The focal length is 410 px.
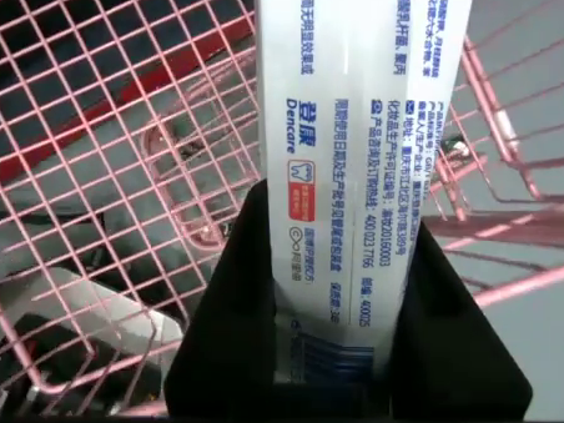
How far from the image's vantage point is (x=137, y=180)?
909mm

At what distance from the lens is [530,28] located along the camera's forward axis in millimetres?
874

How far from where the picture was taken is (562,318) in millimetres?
920

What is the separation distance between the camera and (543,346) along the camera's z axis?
0.930m

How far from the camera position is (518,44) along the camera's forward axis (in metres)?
0.872

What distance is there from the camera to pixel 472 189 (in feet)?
2.987

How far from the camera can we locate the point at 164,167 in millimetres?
838

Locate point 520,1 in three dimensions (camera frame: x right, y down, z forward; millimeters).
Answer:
(519, -455, 858)

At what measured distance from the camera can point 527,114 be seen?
2.927ft

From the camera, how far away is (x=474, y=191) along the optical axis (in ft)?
2.984

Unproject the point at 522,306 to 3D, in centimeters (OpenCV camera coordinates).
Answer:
(55.0, 21.8, 91.7)
